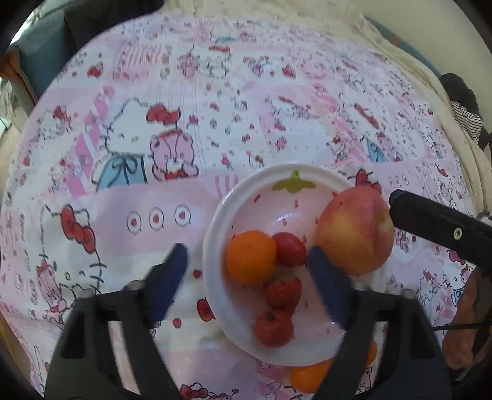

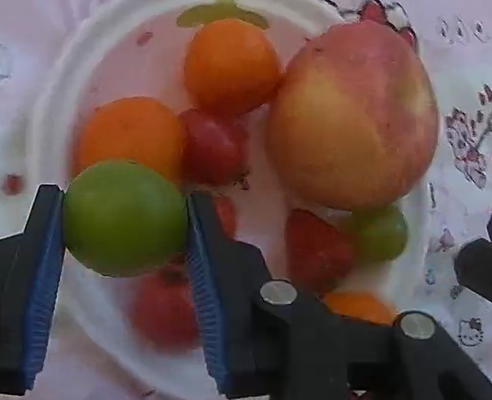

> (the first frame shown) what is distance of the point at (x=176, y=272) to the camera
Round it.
roughly 0.09 metres
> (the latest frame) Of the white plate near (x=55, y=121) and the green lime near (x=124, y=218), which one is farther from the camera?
the white plate
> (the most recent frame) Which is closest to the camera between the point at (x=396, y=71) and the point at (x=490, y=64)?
the point at (x=396, y=71)
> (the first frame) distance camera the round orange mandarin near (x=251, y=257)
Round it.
roughly 0.13 metres
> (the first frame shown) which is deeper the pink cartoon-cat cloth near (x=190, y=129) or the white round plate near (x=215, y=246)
the pink cartoon-cat cloth
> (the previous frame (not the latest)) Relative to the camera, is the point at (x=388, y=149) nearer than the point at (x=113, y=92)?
nope
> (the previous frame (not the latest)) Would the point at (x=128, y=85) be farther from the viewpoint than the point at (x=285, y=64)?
nope
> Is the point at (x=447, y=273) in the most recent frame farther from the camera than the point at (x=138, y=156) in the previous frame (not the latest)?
yep
